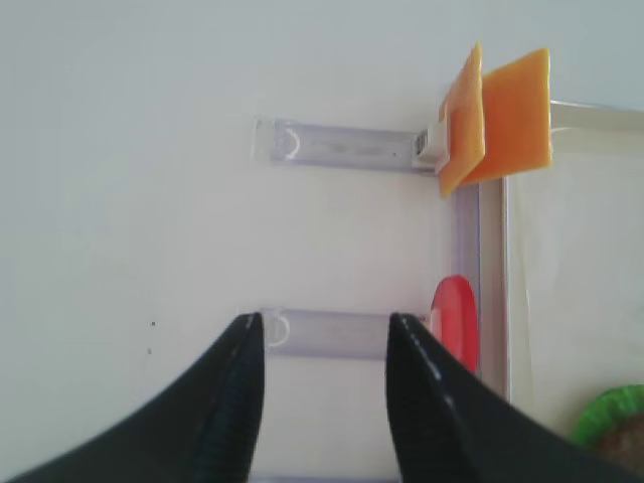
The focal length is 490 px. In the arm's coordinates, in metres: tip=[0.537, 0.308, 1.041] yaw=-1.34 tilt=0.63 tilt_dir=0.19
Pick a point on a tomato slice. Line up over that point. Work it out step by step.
Tomato slice: pixel (456, 320)
Where the gripper would land: (311, 343)
Error right in the picture ≈ 0.091 m
Error up in the picture ≈ 0.013 m
Picture right, in the arm's axes = (cos(yaw), sin(yaw)) = (cos(-1.34), sin(-1.34)) = (0.229, -0.973)
Picture up, in the arm's axes = (-sin(yaw), cos(yaw)) = (0.973, 0.229)
Move = error right · picture right + error up · picture up = 0.091 · (0.229, -0.973) + 0.013 · (0.973, 0.229) = (0.033, -0.086) m
Target = tip + move = (0.537, 0.308) + (0.033, -0.086) = (0.570, 0.222) m
Distance to move = √(0.033² + (-0.086)²) = 0.092 m
Lined up to begin with (within 0.02 m)? 0.092 ≥ 0.02, so no
